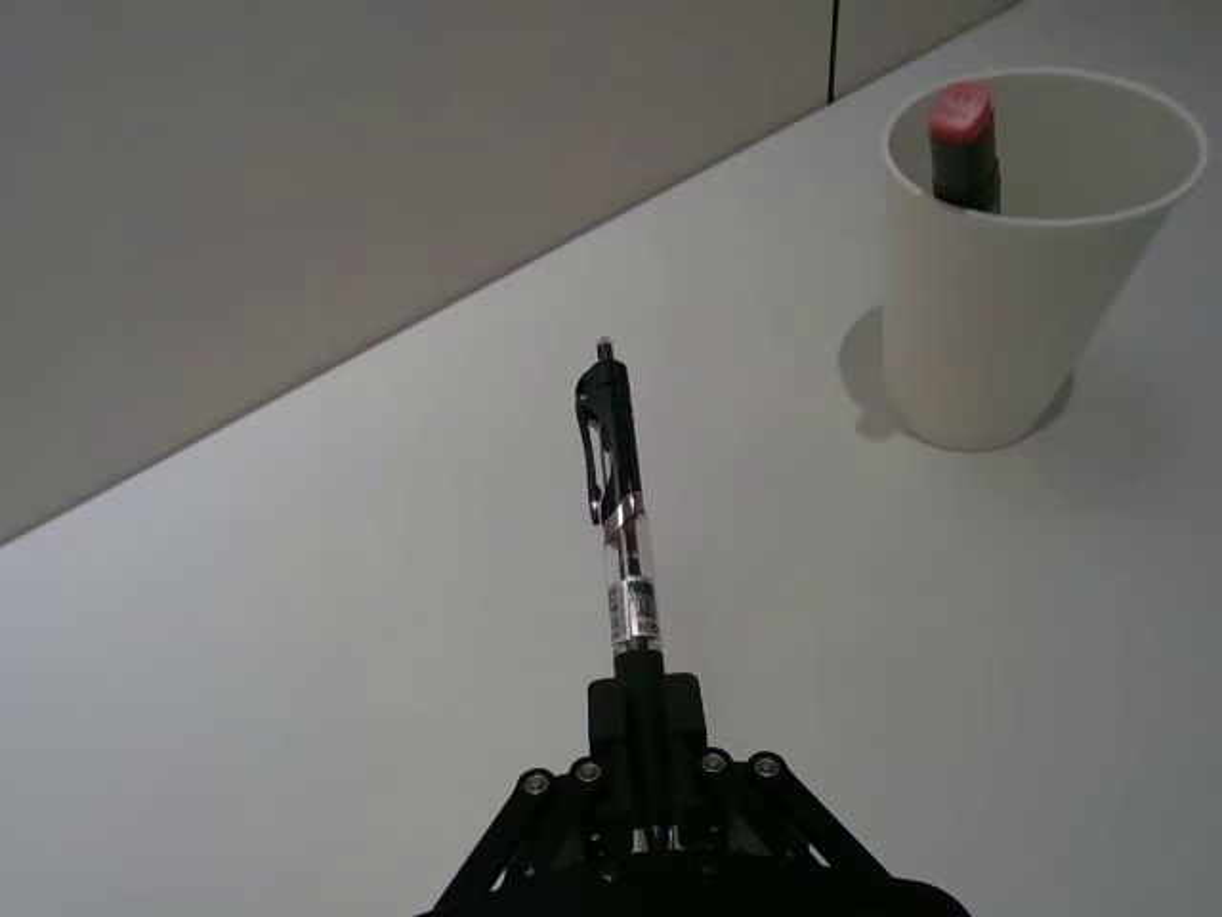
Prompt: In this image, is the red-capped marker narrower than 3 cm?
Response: Yes.

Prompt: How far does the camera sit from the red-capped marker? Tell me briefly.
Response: 18.8 cm or so.

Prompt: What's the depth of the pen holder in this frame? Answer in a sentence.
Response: It's about 21.8 cm away.

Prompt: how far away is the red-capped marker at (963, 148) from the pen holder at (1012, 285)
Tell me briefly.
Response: About 5.0 cm.

